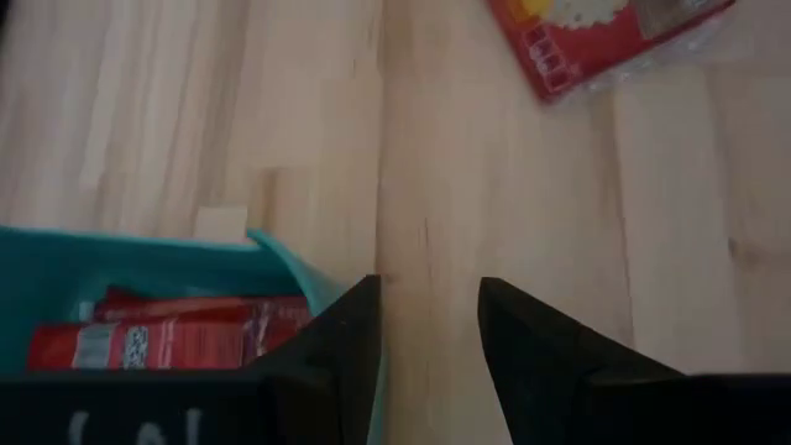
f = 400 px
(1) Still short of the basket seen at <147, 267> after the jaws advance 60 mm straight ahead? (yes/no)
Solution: Yes
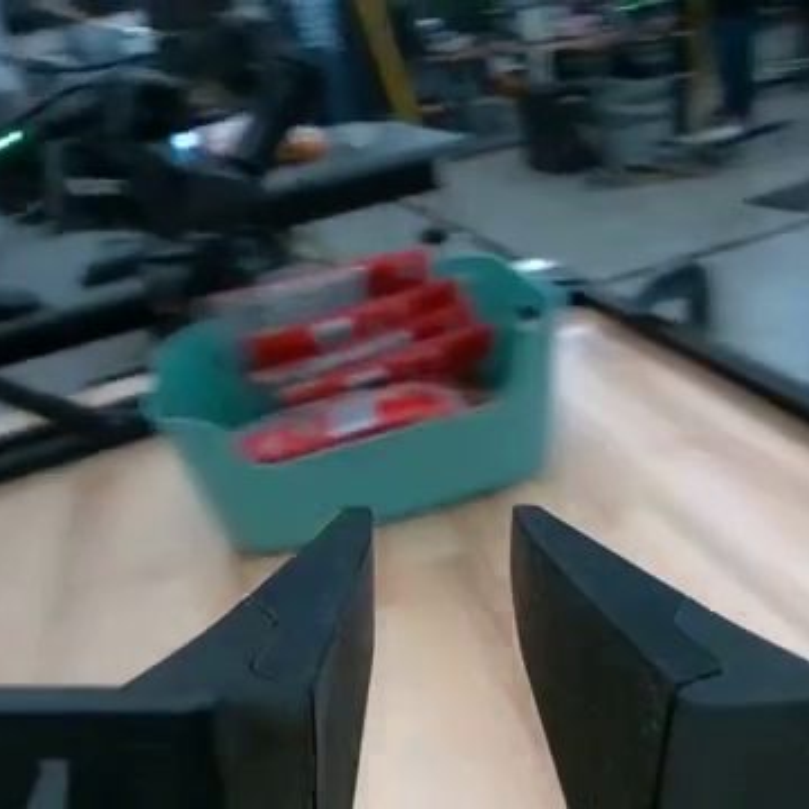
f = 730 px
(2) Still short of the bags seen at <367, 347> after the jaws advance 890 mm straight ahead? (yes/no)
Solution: No
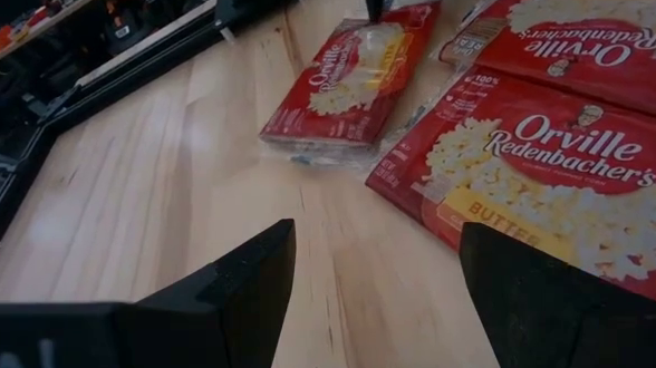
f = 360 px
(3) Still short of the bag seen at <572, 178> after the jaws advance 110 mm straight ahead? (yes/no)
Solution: No
